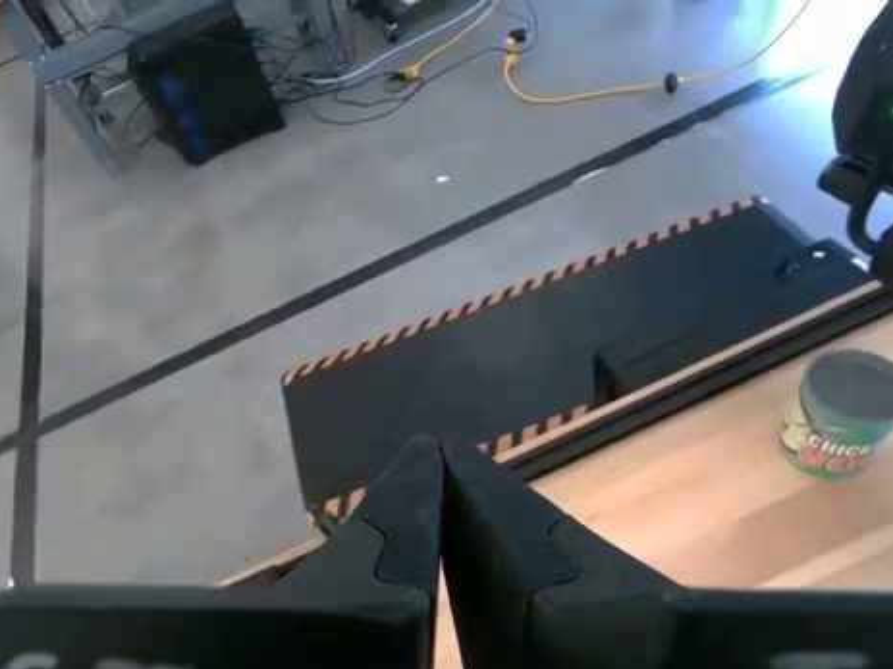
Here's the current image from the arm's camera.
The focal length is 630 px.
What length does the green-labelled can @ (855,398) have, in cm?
10.0

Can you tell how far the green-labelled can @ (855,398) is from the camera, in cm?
43.7

